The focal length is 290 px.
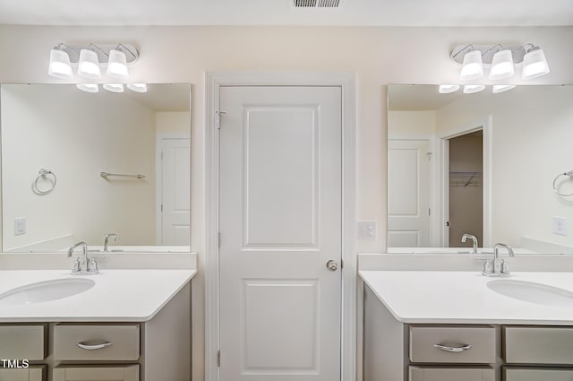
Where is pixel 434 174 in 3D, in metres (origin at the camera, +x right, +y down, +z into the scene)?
(0.91, -0.10, 1.79)

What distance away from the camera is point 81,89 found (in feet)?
5.91

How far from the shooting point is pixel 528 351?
1182 mm

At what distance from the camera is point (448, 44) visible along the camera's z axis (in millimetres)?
1804

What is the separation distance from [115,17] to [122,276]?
1.52 meters

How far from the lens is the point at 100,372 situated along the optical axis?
1215 millimetres

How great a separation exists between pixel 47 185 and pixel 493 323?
2.45 m

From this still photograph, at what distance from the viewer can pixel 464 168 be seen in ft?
5.88

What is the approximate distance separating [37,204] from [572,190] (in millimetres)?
3263

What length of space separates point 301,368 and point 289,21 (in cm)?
211

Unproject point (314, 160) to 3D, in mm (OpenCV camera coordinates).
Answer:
(175, -184, 1822)

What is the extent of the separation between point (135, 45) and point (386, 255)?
6.61ft

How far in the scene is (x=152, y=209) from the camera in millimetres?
1814

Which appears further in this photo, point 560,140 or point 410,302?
point 560,140

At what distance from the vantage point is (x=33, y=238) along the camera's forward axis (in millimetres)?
1816

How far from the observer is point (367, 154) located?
5.99 ft

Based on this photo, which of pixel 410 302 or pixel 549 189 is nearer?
pixel 410 302

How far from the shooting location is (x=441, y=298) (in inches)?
53.9

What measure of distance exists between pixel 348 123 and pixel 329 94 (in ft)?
0.70

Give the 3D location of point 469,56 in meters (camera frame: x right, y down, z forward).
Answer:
(1.07, -0.79, 1.71)

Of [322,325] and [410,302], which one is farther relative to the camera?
[322,325]
